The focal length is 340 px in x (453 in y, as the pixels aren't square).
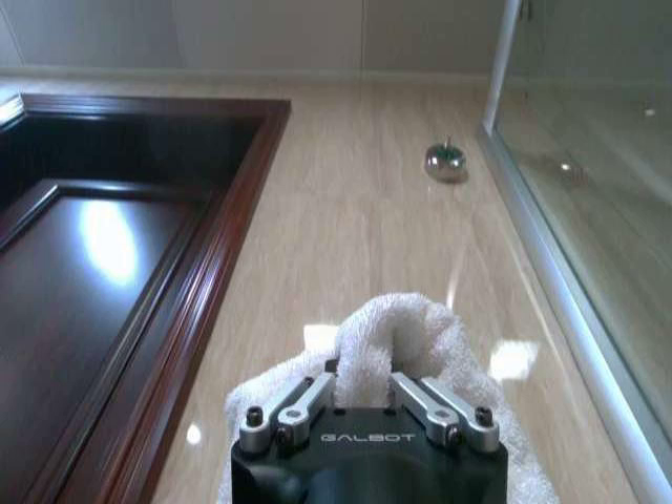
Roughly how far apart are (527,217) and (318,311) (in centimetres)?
39.7

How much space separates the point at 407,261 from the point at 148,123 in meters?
0.834

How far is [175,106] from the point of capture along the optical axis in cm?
101.6

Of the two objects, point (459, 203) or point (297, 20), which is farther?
point (297, 20)

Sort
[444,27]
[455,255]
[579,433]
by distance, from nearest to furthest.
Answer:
[579,433], [455,255], [444,27]

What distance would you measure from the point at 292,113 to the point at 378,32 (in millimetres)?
364

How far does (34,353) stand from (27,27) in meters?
1.077

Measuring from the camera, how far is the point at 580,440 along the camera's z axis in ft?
1.332

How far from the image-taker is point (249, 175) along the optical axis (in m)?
0.777

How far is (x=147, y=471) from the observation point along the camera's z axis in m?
0.367

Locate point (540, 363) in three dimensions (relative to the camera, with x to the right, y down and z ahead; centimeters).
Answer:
(27.7, 11.2, 47.4)

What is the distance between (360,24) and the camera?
1.107m

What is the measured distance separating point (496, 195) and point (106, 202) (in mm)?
1009

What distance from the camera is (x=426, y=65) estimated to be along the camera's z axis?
3.753 feet

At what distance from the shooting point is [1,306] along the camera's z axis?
0.707 m

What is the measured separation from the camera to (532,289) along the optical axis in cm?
56.1

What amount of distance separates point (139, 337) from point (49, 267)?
0.335 metres

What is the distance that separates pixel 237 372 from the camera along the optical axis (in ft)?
1.555

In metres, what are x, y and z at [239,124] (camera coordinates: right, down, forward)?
(-0.286, -0.281, 0.976)

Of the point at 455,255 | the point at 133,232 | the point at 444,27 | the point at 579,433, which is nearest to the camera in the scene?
the point at 579,433

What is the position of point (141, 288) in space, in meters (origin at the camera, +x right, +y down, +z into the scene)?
(-0.429, 0.052, 0.735)

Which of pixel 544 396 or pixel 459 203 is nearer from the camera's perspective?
pixel 544 396
